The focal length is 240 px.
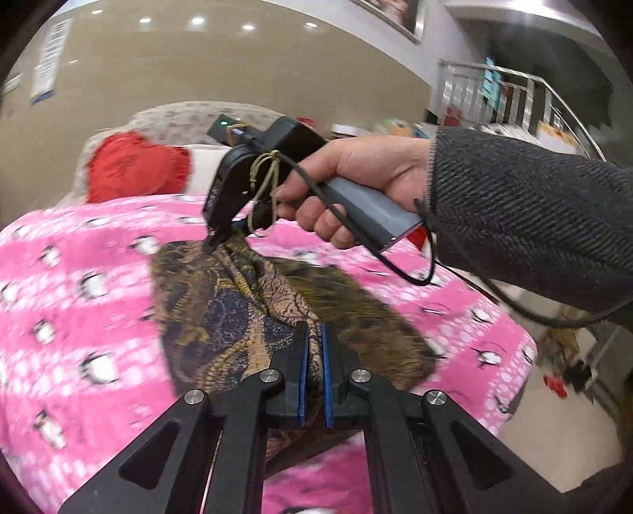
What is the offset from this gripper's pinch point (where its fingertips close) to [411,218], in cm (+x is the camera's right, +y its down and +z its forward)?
(6.2, -6.5, 1.8)

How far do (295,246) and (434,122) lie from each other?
7.352ft

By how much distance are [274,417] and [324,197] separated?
0.445 feet

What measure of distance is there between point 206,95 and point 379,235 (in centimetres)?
126.8

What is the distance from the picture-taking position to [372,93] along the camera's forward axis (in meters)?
1.39

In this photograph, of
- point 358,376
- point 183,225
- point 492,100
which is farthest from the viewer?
point 492,100

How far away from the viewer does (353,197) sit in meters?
0.16

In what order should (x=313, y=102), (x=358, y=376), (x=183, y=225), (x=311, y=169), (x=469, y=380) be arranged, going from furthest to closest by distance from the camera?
(x=313, y=102)
(x=183, y=225)
(x=469, y=380)
(x=311, y=169)
(x=358, y=376)

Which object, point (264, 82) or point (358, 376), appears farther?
point (264, 82)

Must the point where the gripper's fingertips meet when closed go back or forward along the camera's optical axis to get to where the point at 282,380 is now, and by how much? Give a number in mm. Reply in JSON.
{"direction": "back", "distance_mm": 53}

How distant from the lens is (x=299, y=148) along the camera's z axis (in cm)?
16.7

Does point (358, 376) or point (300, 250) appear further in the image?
point (300, 250)

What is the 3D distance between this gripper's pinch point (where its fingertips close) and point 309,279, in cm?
23.4

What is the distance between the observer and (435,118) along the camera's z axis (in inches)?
71.43

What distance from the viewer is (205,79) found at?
852 millimetres

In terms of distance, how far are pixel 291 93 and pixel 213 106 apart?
553 mm

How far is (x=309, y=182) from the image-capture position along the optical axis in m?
0.16

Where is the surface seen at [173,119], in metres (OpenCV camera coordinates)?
(-0.565, -0.574, 0.712)

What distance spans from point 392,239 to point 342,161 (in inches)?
2.62

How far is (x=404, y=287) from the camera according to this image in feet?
1.42

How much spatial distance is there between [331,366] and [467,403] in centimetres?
26.6

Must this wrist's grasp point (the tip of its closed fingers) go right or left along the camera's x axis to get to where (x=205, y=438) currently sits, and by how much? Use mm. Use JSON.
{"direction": "left", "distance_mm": 33}

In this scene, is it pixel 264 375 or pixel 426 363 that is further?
pixel 426 363

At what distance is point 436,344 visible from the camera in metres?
0.31

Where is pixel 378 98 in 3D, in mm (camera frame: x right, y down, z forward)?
(457, -1222, 1444)

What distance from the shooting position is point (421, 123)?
1795 mm

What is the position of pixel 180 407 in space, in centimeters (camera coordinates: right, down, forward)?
(-4.2, 4.4, 5.7)
